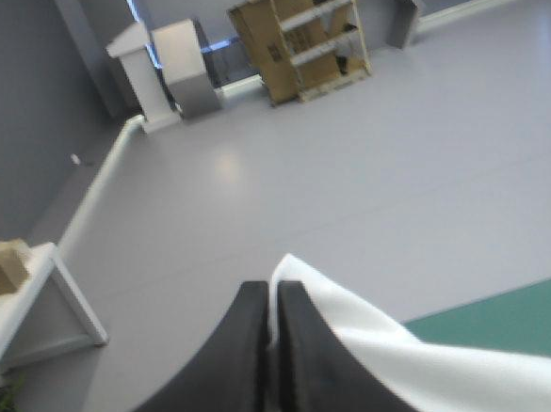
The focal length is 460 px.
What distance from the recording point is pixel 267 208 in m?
2.82

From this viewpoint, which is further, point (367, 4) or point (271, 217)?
point (367, 4)

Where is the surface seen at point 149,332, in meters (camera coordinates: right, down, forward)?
(-0.598, 0.600, 2.234)

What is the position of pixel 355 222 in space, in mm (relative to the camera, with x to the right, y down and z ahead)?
(409, 84, 2386)

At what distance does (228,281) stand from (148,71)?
3.46 m

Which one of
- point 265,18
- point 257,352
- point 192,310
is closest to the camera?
point 257,352

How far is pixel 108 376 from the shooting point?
2091mm

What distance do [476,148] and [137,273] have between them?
2052mm

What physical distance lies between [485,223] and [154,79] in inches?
158.40

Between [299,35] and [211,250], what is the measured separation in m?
2.69

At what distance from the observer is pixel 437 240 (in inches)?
81.17

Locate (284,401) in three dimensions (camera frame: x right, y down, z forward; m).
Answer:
(0.002, 0.041, 0.100)

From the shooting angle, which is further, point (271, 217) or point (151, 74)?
point (151, 74)

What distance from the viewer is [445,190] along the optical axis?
2367 mm

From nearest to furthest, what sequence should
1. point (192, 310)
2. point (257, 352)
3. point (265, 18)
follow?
point (257, 352), point (192, 310), point (265, 18)

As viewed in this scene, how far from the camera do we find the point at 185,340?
2102mm

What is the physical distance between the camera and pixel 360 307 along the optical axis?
13.1cm

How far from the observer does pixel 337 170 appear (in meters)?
2.94

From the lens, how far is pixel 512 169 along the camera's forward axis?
7.704ft

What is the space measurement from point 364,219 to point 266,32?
2.67m

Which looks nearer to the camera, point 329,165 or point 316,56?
point 329,165

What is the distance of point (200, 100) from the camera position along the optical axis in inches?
193.29

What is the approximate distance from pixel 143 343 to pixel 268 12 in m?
3.26
